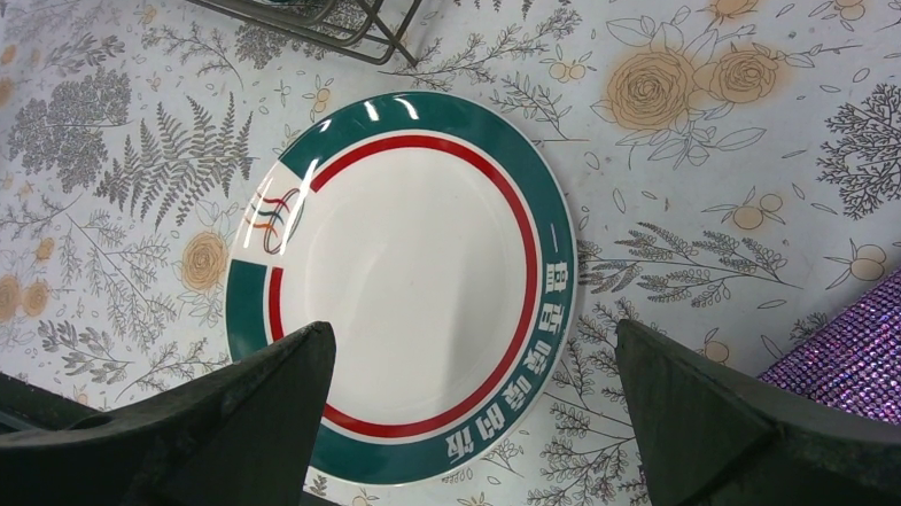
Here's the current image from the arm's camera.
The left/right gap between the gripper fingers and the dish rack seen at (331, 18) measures 94 millimetres to the left.
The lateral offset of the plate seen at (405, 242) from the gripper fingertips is 38 millimetres to the left.
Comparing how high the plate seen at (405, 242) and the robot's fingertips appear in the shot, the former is higher.
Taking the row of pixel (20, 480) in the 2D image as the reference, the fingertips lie above it.
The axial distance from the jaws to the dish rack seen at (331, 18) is 249 millimetres.
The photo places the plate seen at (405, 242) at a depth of 271 millimetres.
